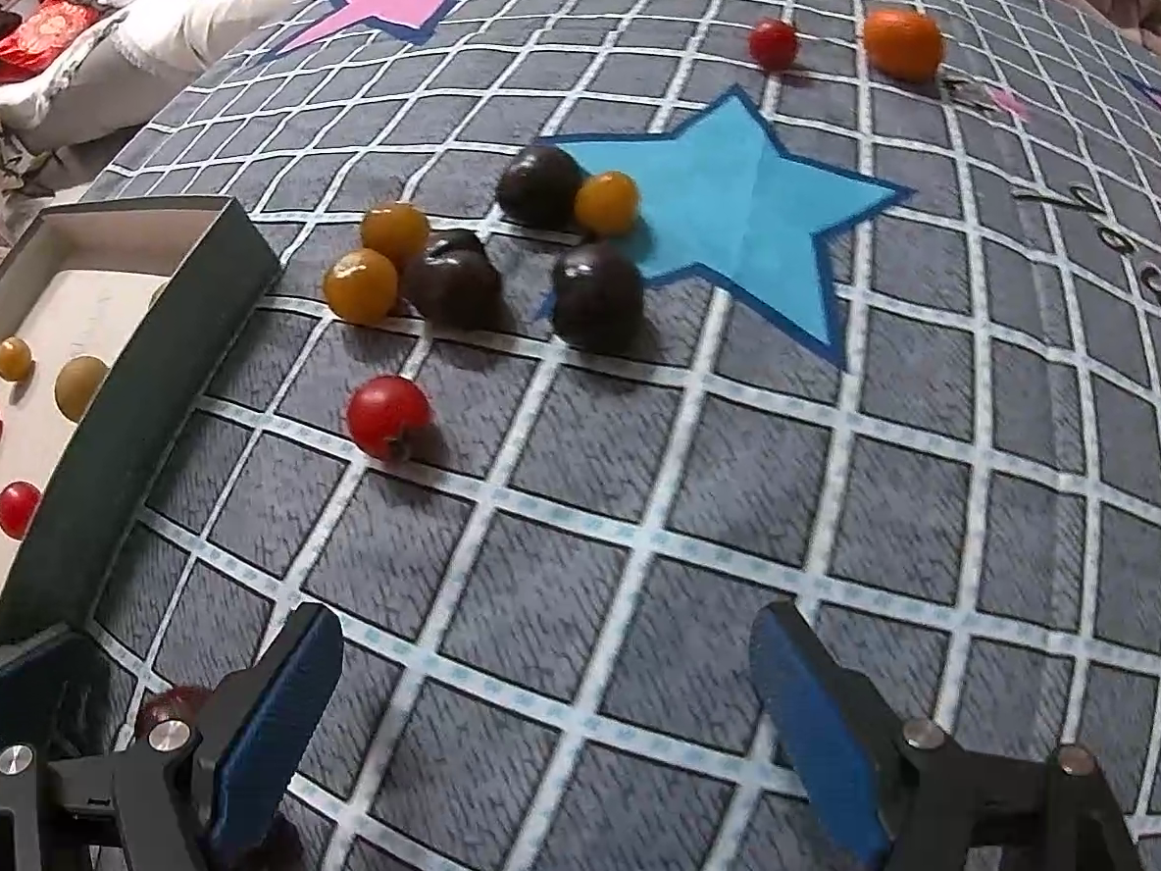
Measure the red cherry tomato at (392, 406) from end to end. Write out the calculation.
True size ≈ 2.0 cm
Endpoints: (360, 447), (412, 382)
Size in pixels = √((412 - 360)² + (447 - 382)²) = 83 px
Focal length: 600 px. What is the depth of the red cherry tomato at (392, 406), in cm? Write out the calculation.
Depth = focal length × true size / size in pixels = 600 × 2.0 / 83 = 14.5 cm
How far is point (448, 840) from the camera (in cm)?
11.0
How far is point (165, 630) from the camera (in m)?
0.14
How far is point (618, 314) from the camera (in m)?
0.14
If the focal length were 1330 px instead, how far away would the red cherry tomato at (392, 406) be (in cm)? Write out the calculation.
Depth = focal length × true size / size in pixels = 1330 × 2.0 / 83 = 32.0 cm
